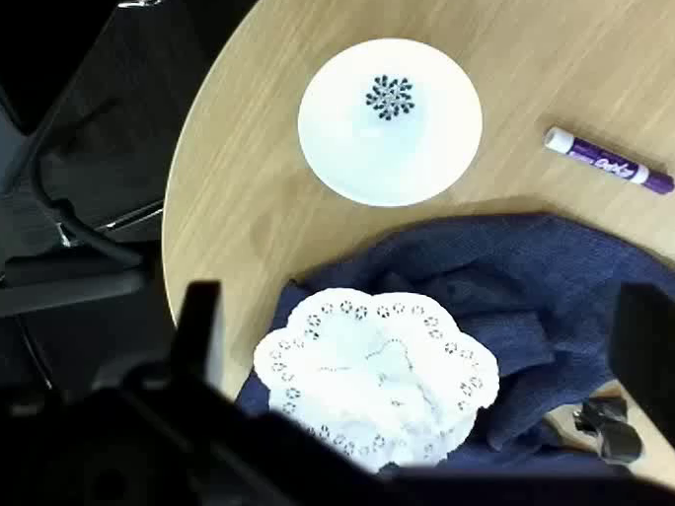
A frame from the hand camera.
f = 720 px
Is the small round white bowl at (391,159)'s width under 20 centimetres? Yes
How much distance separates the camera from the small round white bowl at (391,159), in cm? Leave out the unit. 64.3
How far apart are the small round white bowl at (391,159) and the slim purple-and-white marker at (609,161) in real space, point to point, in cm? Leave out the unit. 18.5
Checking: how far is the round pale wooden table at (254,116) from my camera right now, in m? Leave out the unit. 0.662
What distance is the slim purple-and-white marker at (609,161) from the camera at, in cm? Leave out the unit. 62.1
